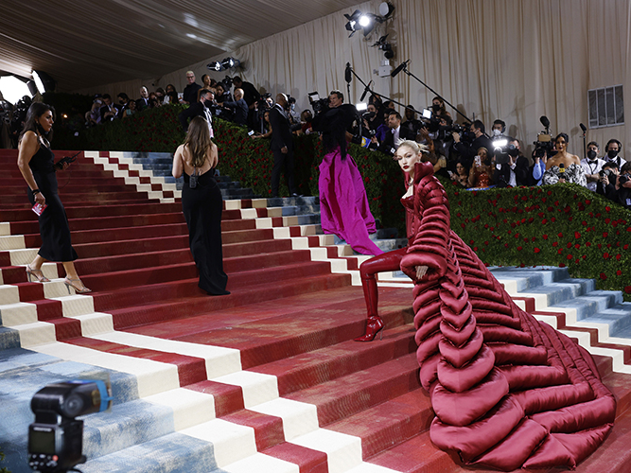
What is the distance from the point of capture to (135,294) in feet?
16.0

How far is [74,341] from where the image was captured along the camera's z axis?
3.96 metres

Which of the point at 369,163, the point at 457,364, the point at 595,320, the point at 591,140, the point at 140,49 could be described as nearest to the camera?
the point at 457,364

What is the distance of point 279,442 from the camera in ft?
9.85

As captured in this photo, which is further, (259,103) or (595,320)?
(259,103)

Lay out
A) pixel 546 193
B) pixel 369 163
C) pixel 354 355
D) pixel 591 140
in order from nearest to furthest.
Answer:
pixel 354 355, pixel 546 193, pixel 369 163, pixel 591 140

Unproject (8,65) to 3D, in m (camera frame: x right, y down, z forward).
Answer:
(-9.14, -5.09, 17.43)

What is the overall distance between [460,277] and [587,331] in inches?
102

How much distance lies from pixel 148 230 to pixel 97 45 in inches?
431

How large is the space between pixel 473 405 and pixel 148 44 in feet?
48.0

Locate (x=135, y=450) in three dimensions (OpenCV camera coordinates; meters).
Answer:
(-0.82, 0.98, 2.65)

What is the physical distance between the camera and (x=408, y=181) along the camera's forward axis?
3.74 meters

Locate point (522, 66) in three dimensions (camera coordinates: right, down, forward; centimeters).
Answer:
(377, -309, 1050)

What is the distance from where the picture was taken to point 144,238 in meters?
6.25

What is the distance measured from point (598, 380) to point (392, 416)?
1431 millimetres

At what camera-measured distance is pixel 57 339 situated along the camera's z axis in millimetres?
4010

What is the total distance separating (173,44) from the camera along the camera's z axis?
15.3 metres

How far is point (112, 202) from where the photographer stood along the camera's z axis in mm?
7891

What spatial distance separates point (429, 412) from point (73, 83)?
1917cm

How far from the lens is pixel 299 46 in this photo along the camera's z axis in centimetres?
1451

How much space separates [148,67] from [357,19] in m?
7.69

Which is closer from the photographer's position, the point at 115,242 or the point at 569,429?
the point at 569,429

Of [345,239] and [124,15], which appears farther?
[124,15]
